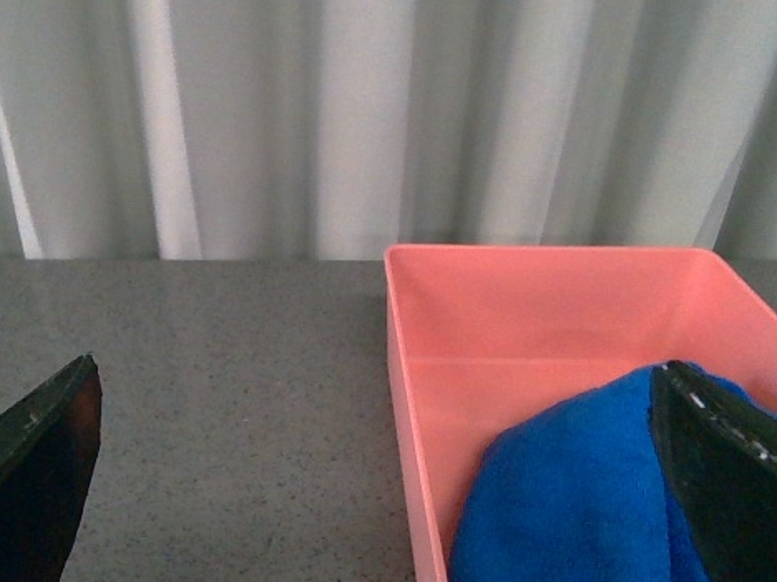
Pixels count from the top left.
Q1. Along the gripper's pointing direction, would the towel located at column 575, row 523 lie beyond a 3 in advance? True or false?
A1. true

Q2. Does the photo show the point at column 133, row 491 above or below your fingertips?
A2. The point at column 133, row 491 appears below the fingertips in the photo.

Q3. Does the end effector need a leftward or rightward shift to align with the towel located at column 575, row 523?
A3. My answer: right.

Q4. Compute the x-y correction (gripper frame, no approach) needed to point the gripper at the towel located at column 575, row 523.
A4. Move the gripper 4.8 in to the right and 8.6 in down.

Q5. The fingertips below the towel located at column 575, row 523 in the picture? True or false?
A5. False.

